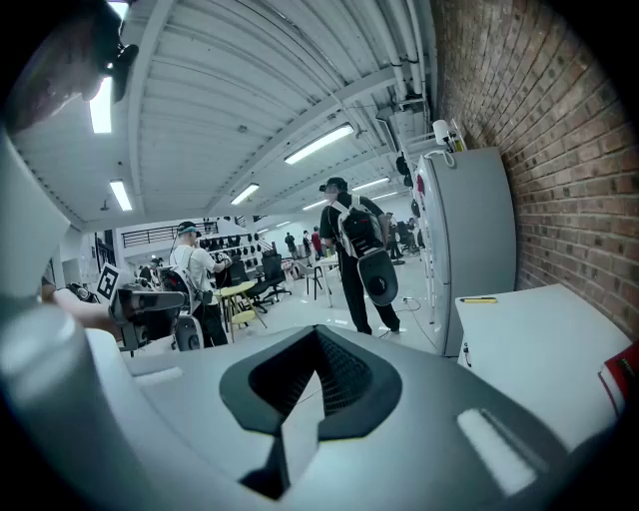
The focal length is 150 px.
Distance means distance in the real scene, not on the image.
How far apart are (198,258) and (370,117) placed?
2969mm

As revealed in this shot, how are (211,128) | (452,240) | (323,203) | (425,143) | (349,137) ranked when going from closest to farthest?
(452,240) < (425,143) < (211,128) < (349,137) < (323,203)

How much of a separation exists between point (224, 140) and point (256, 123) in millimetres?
578

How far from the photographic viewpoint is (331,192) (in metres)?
1.32

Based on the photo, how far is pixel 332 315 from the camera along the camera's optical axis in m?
2.09

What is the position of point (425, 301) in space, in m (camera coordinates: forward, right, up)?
(1.784, 1.471, -0.672)

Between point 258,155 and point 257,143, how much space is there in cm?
24.6

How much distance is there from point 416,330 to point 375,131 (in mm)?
3162

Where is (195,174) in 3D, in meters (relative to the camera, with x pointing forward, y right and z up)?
(2.267, -2.421, 1.549)

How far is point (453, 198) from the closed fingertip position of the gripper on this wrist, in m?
1.06

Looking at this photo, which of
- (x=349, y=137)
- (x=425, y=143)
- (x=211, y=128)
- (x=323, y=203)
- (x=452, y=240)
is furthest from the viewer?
(x=323, y=203)

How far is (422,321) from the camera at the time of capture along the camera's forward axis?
1.42 m

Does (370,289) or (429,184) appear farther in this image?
(370,289)

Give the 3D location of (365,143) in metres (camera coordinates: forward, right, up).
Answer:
(2.617, 0.954, 2.247)

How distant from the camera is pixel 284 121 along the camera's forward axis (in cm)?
171.7

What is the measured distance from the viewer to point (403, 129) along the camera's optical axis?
1731mm

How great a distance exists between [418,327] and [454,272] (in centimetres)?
93.4

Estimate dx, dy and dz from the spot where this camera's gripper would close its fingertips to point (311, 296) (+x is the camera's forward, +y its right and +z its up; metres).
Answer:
(2.868, -0.156, -0.826)

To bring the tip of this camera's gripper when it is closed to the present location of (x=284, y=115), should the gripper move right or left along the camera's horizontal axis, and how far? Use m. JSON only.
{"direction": "left", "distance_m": 0.467}

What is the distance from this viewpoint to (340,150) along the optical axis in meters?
2.80

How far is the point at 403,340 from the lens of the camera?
125.7 cm

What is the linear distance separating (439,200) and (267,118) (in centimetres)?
223.4

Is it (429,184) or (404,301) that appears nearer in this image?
(429,184)

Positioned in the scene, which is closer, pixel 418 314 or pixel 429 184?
pixel 429 184

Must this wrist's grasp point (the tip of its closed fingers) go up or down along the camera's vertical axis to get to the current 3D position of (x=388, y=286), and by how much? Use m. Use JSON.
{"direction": "down", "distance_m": 0.221}

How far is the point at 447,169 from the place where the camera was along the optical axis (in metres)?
0.67

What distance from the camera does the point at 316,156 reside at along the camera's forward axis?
2.90m
